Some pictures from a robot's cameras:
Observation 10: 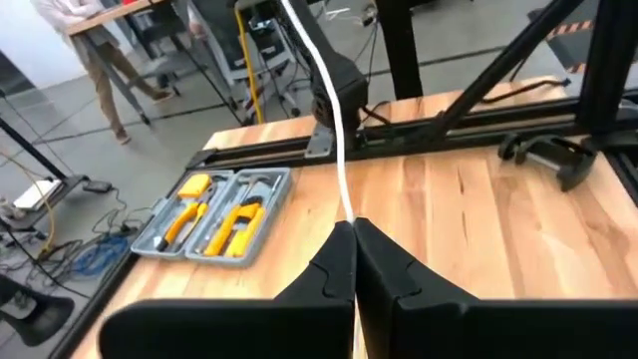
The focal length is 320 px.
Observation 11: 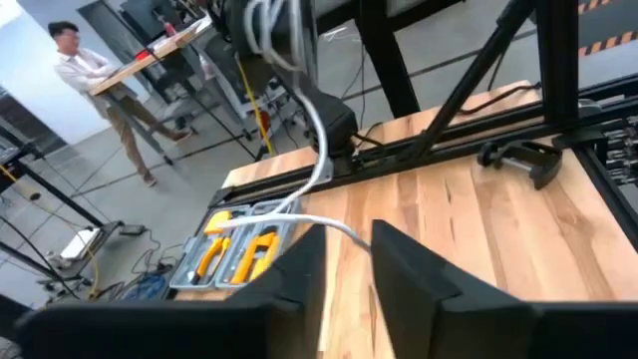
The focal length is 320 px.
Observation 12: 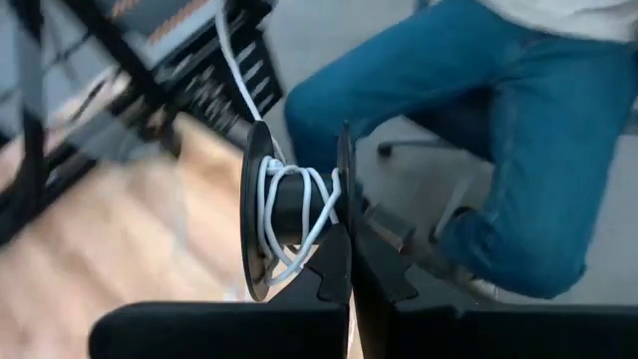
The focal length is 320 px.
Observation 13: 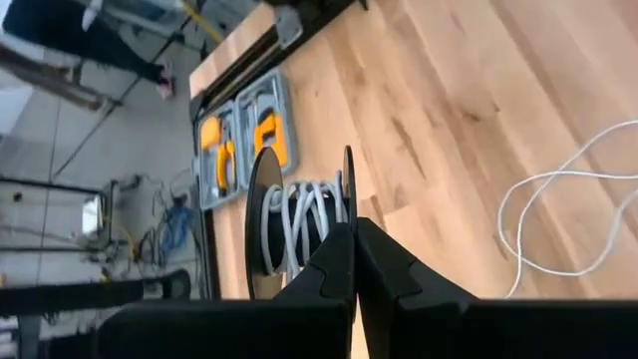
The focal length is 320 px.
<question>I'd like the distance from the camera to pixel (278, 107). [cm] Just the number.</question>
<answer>56.5</answer>
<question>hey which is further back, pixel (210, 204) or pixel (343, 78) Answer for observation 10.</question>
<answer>pixel (210, 204)</answer>
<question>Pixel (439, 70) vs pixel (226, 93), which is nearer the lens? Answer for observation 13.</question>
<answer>pixel (439, 70)</answer>
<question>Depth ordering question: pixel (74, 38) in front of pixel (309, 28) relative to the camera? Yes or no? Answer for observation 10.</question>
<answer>no</answer>
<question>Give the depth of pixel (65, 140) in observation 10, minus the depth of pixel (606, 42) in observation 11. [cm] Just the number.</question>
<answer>201.7</answer>
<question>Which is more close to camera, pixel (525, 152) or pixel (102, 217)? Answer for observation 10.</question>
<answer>pixel (525, 152)</answer>
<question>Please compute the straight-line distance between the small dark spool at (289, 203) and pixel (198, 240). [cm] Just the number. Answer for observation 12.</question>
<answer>32.1</answer>
